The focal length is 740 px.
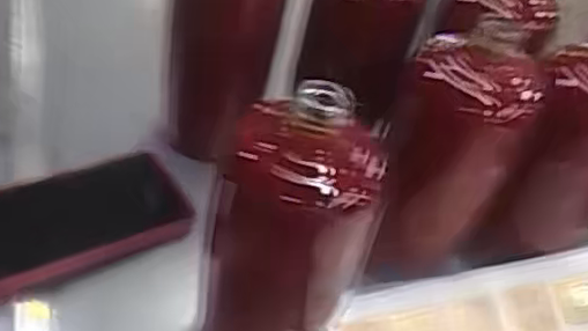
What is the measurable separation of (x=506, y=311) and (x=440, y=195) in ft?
0.285

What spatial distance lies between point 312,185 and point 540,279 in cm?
23.7

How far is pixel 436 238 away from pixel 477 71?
0.470ft

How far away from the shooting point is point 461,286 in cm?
49.5

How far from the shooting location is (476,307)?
490 millimetres

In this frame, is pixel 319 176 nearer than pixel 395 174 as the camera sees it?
Yes

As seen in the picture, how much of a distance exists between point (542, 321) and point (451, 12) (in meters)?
0.219

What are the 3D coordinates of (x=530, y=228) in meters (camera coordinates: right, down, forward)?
(0.166, 0.045, 0.534)

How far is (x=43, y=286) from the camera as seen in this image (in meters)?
0.460

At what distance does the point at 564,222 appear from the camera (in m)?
0.526

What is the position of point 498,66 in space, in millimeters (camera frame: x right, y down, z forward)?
(116, -56, 432)

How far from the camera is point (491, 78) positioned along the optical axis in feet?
1.430

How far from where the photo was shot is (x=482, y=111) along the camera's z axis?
44.1 centimetres

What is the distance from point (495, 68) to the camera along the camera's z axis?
43.3cm

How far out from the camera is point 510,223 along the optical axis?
0.544 m

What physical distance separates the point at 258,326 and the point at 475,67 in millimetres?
200

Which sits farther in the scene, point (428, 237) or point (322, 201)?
point (428, 237)

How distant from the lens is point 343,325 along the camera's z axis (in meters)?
0.459

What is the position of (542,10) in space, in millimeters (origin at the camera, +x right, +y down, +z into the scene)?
(168, -104, 519)
